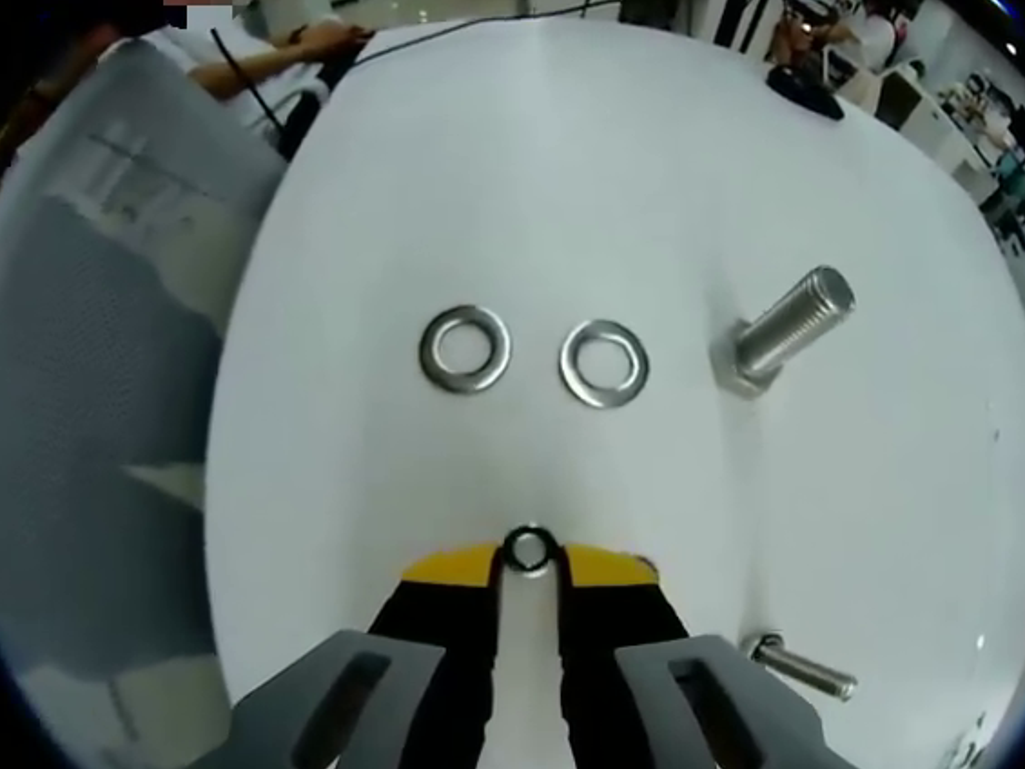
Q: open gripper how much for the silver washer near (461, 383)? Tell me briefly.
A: Close to 3.6 centimetres.
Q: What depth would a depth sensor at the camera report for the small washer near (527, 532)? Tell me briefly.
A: I'd estimate 12.7 centimetres.
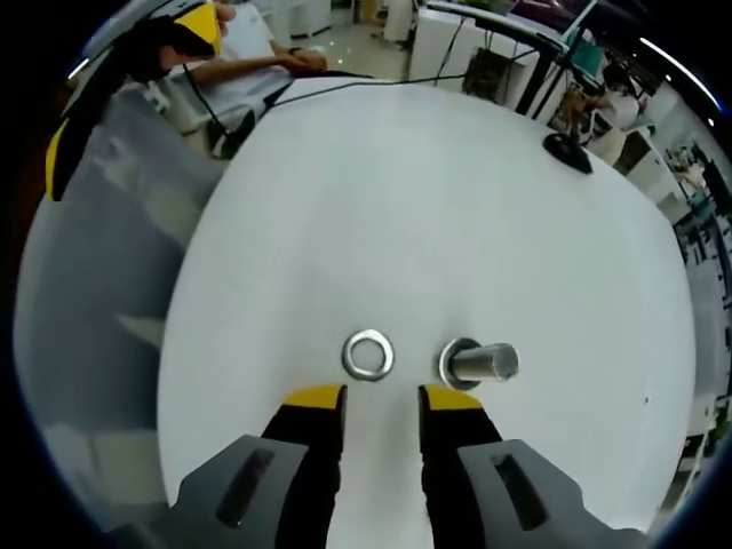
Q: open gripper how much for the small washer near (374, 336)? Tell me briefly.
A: Close to 3.4 centimetres.
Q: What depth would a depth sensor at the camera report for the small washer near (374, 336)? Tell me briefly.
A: I'd estimate 16.1 centimetres.
